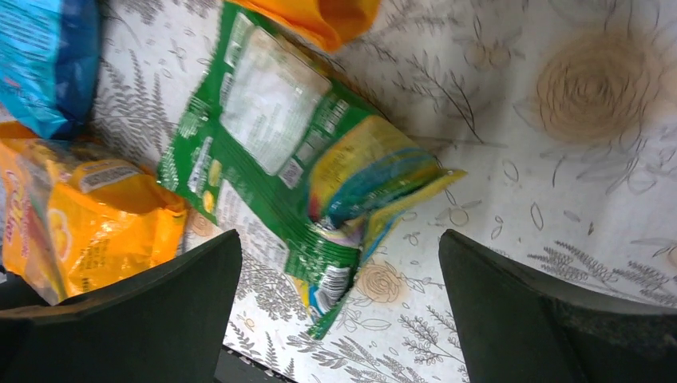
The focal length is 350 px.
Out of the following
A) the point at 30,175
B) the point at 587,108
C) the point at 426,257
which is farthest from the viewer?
the point at 30,175

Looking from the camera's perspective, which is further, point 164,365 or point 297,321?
point 297,321

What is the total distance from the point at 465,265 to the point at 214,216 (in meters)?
0.16

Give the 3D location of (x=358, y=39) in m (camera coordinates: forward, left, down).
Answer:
(0.171, -0.008, -0.077)

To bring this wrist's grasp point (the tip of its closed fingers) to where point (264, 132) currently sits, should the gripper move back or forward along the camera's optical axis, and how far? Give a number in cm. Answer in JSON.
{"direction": "forward", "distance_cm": 3.2}

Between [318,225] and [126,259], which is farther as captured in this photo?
[126,259]

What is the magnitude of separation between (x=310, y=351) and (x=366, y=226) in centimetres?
13.5

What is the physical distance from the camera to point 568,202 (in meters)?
0.15

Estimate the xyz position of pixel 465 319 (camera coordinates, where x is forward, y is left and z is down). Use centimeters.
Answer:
(11.9, -4.3, 4.3)

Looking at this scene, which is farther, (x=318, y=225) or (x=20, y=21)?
(x=20, y=21)

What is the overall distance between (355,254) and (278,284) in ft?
0.33

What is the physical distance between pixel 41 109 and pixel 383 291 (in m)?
0.28

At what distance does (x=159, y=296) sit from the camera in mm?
83

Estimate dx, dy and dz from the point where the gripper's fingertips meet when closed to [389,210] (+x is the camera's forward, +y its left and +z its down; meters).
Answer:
(0.010, -0.023, -0.012)

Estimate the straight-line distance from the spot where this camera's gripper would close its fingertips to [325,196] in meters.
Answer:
0.02

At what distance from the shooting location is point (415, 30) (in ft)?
0.52

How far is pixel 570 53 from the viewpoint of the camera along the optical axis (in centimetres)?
13.5

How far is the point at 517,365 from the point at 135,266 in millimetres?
262

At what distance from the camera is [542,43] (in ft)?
0.46

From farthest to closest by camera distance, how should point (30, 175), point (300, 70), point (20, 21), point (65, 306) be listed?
1. point (30, 175)
2. point (20, 21)
3. point (300, 70)
4. point (65, 306)

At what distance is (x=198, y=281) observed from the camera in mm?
105

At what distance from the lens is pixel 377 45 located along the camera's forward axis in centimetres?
16.8

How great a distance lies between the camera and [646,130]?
0.13 metres

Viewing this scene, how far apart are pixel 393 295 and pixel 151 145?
0.21m

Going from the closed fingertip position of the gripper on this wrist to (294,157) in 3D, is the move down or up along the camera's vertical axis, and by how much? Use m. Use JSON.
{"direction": "up", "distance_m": 0.037}

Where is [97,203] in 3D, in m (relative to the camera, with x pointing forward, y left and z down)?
(0.220, 0.157, 0.005)

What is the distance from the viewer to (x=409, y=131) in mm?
173
